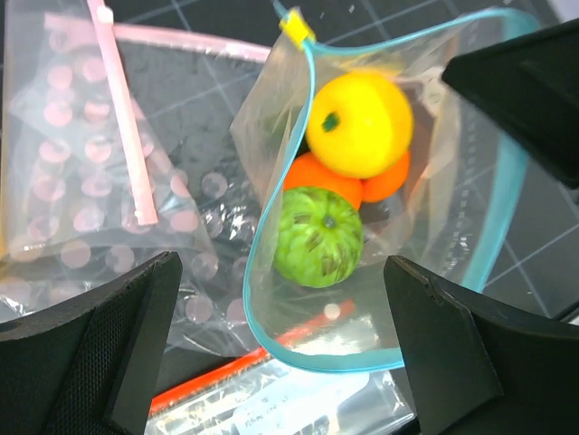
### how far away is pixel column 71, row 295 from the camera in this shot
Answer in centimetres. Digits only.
31.5

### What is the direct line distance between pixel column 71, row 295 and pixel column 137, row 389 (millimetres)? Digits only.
256

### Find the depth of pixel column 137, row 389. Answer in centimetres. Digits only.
10.7

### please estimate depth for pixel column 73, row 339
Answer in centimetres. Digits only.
7.5

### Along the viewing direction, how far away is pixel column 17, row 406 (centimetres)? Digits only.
6.2

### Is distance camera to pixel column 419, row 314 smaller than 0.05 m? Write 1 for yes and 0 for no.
0

